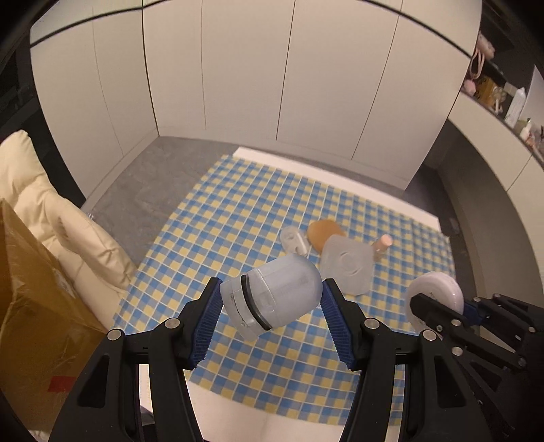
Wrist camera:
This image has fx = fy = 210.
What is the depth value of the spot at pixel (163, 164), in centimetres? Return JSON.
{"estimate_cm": 112.1}

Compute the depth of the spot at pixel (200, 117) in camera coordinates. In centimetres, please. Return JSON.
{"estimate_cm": 114.9}

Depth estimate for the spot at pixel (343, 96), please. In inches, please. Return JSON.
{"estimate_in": 33.8}

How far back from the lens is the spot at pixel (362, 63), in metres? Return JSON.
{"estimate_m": 0.683}

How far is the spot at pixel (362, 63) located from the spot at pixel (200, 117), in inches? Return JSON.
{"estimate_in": 39.7}

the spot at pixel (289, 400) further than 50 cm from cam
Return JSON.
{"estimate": false}

